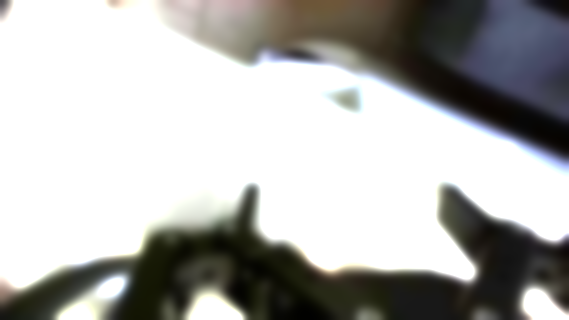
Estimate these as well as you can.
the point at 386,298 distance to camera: 3 in
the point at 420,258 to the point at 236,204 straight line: 6 in
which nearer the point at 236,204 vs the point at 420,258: the point at 420,258
